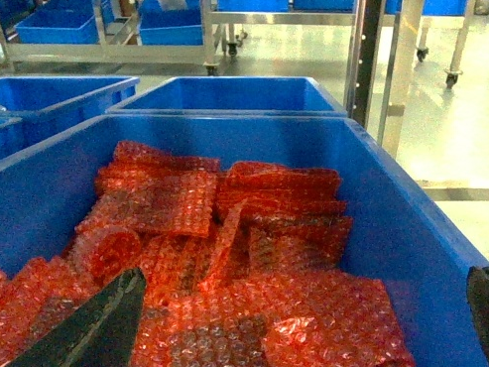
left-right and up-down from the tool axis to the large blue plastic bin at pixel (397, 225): 8.5 centimetres to the right / 9.7 centimetres down
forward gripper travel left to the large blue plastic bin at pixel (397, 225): 16.9 centimetres
